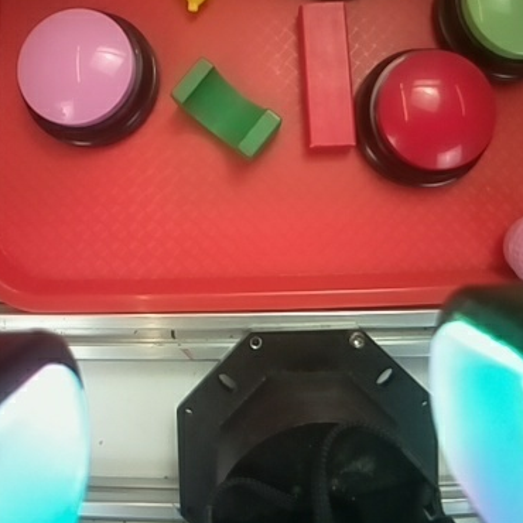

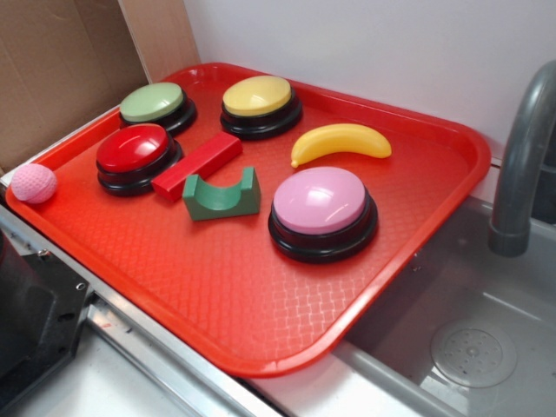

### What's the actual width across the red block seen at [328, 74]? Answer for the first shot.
0.028 m.

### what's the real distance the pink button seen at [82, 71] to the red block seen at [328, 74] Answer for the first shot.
0.145 m.

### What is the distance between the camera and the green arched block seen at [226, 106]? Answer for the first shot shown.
0.282 m.

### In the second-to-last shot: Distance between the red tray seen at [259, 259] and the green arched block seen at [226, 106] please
0.096 m.

